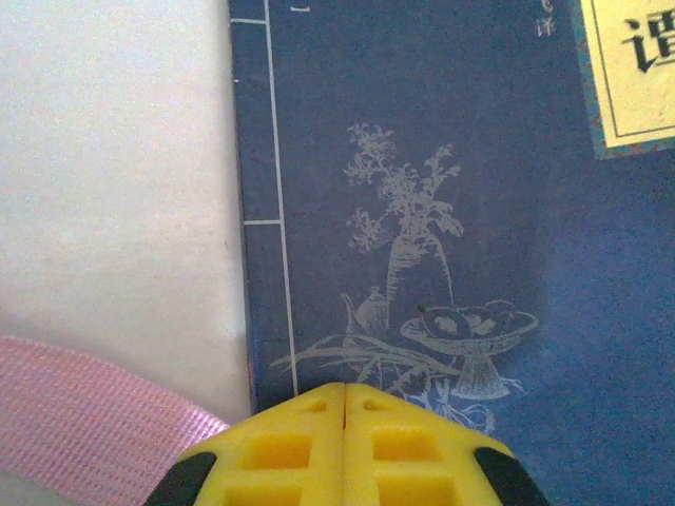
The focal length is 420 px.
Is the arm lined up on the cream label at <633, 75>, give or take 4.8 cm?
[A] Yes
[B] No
B
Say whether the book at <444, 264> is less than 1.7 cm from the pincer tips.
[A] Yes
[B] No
B
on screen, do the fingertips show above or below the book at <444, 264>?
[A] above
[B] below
B
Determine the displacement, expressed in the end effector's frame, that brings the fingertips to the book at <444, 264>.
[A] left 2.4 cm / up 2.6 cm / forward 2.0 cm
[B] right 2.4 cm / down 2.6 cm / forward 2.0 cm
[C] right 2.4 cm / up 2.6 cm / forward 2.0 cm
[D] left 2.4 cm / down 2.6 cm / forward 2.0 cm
C
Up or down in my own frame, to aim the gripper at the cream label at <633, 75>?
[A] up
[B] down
A
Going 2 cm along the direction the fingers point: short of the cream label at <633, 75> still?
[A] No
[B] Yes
B
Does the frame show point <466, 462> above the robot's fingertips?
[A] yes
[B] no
B
